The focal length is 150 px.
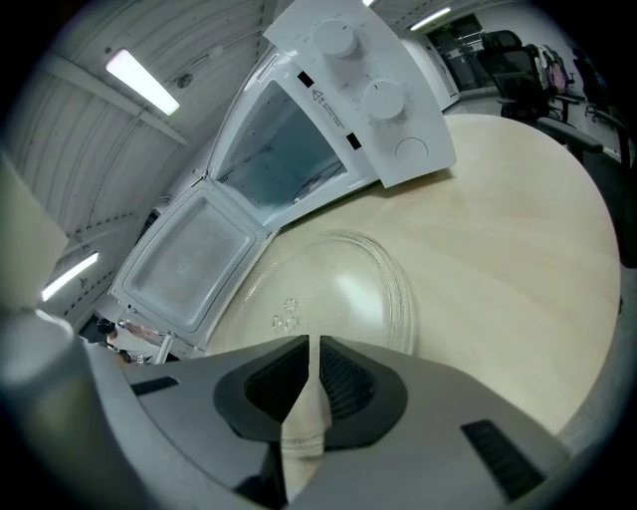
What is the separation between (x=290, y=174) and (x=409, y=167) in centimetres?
47.8

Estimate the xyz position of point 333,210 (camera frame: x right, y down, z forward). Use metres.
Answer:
(0.038, -0.099, 0.284)

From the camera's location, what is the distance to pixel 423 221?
133 mm

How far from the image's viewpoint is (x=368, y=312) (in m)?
0.13

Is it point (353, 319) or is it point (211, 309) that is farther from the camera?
point (211, 309)

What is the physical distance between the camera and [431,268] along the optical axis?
104 millimetres

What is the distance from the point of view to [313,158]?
18.02 inches

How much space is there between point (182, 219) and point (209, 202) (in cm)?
7.9

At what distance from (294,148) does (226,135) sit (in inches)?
11.68

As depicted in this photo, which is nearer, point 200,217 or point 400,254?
point 400,254

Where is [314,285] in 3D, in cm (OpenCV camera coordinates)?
(0.0, 2.9, 18.0)

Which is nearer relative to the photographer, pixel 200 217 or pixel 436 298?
pixel 436 298

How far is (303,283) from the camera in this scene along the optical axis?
0.20m

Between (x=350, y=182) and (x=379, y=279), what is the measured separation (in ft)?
0.55

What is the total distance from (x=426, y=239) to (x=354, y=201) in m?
0.16

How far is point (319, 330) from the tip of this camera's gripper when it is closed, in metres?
0.04

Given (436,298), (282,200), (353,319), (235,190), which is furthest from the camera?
(282,200)

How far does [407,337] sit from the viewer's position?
0.335ft

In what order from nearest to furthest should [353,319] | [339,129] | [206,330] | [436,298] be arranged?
[436,298], [353,319], [339,129], [206,330]

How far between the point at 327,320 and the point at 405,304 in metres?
0.07

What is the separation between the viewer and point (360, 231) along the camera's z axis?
0.19 metres

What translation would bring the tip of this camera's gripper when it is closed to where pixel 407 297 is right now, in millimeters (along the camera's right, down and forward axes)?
(87, -22, 9)

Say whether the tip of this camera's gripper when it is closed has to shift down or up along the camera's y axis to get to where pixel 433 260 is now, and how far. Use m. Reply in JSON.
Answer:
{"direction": "up", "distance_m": 0.054}

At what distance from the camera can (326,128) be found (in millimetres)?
167

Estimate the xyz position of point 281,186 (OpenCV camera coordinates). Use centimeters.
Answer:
(-11.8, -26.5, 49.7)

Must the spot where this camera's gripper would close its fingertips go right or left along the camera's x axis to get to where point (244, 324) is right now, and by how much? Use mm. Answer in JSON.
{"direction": "left", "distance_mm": 113}

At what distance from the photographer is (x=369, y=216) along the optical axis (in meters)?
0.20
